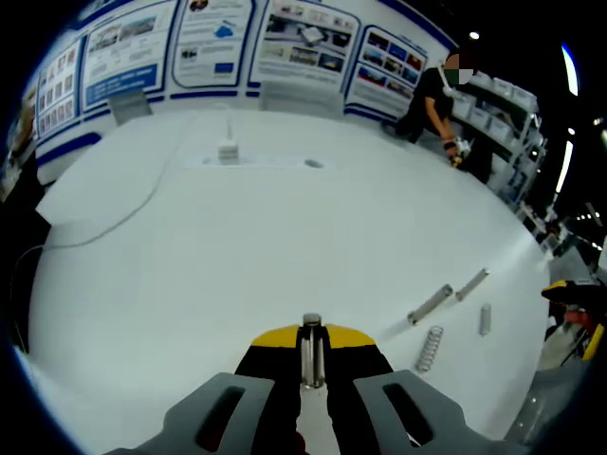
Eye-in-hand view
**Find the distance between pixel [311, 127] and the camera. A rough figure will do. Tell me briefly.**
Looking through the camera, pixel [311, 127] is about 66 cm away.

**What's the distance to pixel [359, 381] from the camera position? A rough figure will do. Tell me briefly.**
The camera sees pixel [359, 381] at a depth of 5 cm.

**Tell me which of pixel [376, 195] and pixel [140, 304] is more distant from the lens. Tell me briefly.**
As for pixel [376, 195] and pixel [140, 304], the farther away is pixel [376, 195].

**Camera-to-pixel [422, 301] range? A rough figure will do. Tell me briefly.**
Measured from the camera, pixel [422, 301] is 20 cm away.

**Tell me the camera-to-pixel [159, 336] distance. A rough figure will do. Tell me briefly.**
Looking through the camera, pixel [159, 336] is about 11 cm away.

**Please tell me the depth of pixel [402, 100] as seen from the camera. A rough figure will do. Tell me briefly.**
Pixel [402, 100] is at a depth of 191 cm.

